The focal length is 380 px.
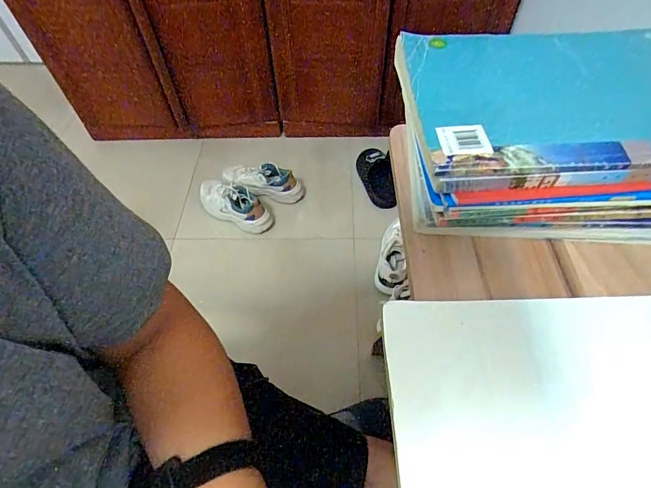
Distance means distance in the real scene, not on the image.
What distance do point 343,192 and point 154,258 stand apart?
1.12 metres

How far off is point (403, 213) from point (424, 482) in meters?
0.24

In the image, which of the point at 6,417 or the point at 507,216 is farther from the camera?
the point at 507,216

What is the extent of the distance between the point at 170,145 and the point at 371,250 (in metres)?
0.80

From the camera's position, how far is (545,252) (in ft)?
1.20

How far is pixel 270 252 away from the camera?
1.30 m

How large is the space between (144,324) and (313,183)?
3.953ft

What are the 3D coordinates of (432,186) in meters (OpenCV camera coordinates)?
(0.088, -0.047, 0.315)

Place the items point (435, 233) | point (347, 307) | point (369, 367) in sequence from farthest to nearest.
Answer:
point (347, 307) > point (369, 367) > point (435, 233)

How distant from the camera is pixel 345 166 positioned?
1.46 m

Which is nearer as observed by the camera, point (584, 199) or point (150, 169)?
point (584, 199)

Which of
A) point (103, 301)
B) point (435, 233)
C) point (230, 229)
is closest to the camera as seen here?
point (103, 301)

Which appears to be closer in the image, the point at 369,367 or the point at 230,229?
the point at 369,367

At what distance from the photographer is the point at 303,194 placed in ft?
4.52

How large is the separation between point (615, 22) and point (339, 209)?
942 millimetres

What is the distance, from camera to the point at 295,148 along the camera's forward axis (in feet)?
4.97

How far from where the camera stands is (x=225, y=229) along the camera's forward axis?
1.32m

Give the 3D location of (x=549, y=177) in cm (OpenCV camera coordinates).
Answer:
(18.3, -5.4, 31.0)

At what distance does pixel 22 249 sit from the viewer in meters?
0.21

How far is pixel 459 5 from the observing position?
1.428ft

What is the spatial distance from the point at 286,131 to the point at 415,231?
1270mm

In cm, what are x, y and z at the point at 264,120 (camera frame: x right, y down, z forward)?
(-21.6, -43.4, 135.9)

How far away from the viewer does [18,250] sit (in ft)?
0.69
